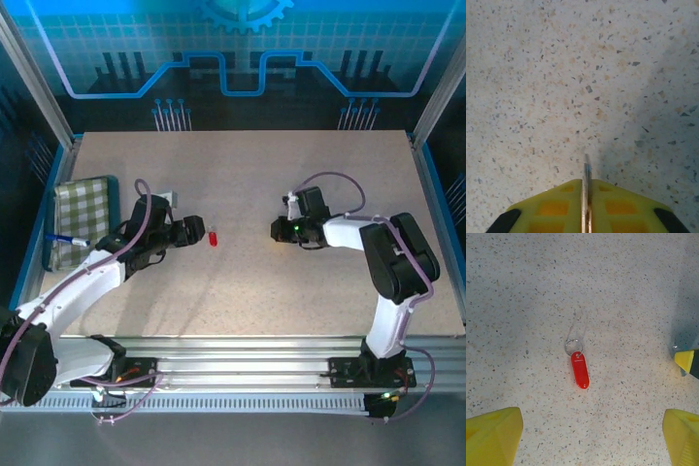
am i right that the speckled tabletop at [507, 291] is further from camera than the surface at [692, 439] -> yes
How distant is the speckled tabletop at [507, 291] from the red plastic key tag at [580, 370]? A rough figure will do. Tell me briefly. -> roughly 14 cm
how far apart the surface at [572, 250] and the surface at [515, 314]
A rough figure will do. Tell me briefly. -> Straight line: 14 cm.
Which one's nearer, the surface at [572, 250] or the surface at [641, 269]? Tell me briefly. -> It's the surface at [572, 250].
the camera and the red plastic key tag at [580, 370] more than 60 cm apart? -> no
As seen in the photo, which lies farther from the camera: the surface at [594, 324] or the surface at [515, 314]? Tell me briefly. -> My answer is the surface at [594, 324].
How far away does the surface at [564, 354] sit from the point where this was shot? A rough figure will do. Tell me briefly. -> Maybe 25 cm.
Estimate the real-world distance between the surface at [641, 269] and the surface at [602, 425]. A rough figure will do. Tell me briefly. -> approx 28 cm
